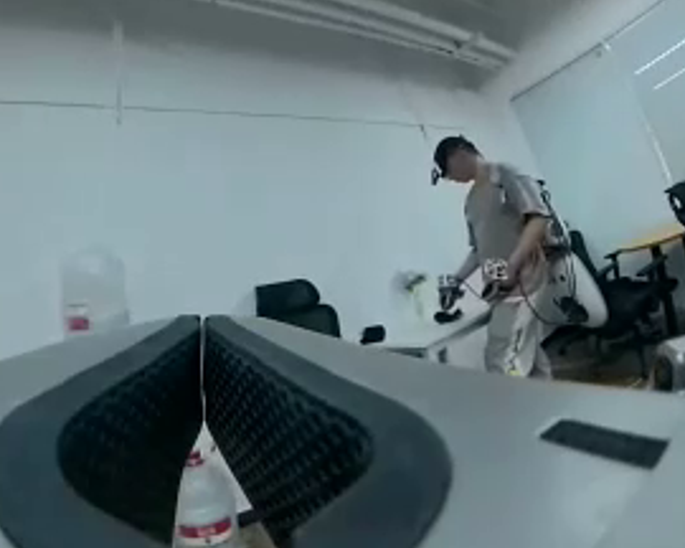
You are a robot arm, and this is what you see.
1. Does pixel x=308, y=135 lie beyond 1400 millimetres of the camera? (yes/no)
yes
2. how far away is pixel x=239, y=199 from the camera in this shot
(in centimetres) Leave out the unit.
205.6
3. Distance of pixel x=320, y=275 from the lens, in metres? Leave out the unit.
2.340
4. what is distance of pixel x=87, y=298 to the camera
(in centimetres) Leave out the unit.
129.5
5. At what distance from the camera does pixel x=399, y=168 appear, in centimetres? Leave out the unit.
300.0
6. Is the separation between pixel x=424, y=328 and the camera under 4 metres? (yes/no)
yes
